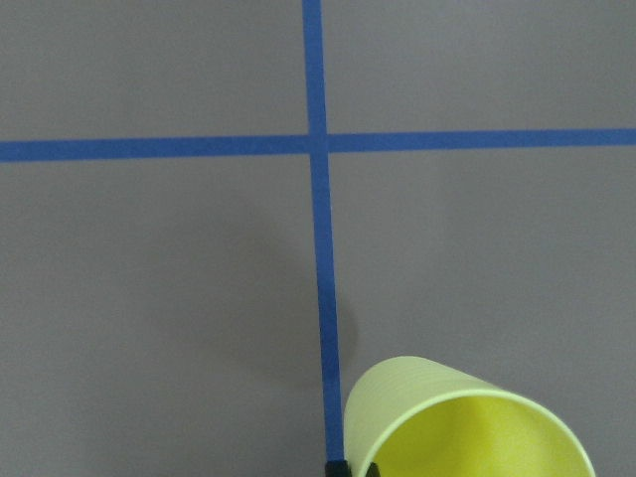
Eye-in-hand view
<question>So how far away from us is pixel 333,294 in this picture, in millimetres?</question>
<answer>256 millimetres.</answer>
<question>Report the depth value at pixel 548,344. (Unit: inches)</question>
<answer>11.1 inches or so.</answer>
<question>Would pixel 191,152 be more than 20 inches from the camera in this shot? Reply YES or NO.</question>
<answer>NO.</answer>
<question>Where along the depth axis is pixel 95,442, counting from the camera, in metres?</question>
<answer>Pixel 95,442 sits about 0.240 metres away.</answer>
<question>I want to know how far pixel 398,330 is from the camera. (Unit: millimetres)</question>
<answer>Around 264 millimetres.</answer>
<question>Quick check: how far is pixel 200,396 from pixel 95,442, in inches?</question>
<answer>Roughly 2.3 inches in a straight line.</answer>
